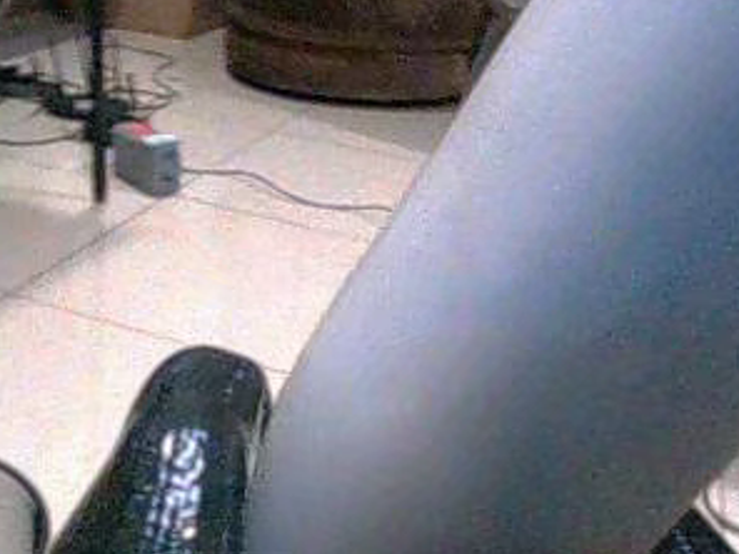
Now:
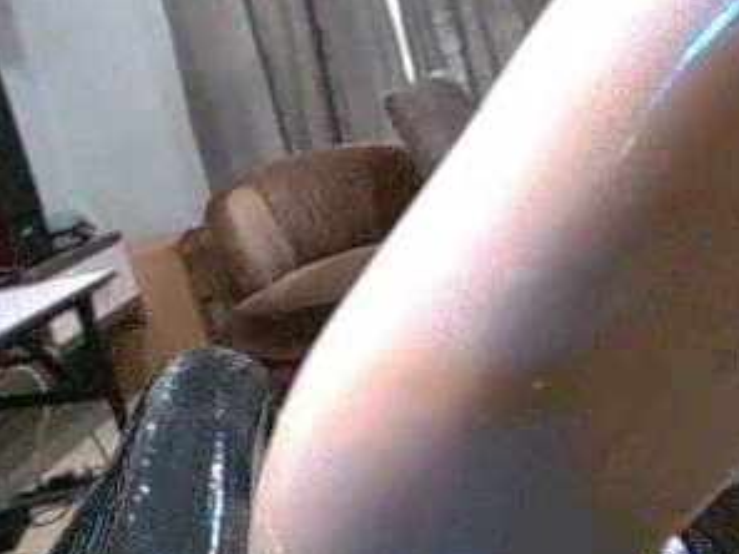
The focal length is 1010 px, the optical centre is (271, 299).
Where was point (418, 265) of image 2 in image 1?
moved
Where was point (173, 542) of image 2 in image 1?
on the gripper
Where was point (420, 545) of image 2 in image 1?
moved
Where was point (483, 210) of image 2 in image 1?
moved
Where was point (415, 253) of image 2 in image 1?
moved
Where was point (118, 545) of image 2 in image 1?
on the gripper
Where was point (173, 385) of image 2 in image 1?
on the gripper
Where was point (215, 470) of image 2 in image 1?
on the gripper
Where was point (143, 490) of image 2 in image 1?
on the gripper
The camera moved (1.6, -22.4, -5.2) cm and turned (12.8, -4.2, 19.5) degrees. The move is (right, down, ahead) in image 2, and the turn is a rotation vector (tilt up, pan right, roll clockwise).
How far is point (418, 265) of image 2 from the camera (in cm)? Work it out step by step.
Match in image 1: it moved, so can't triangulate
Estimated depth ≈ 5.9 cm
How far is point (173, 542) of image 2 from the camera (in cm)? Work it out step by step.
Match in image 1: it moves with the camera, so can't triangulate
Estimated depth ≈ 6.1 cm
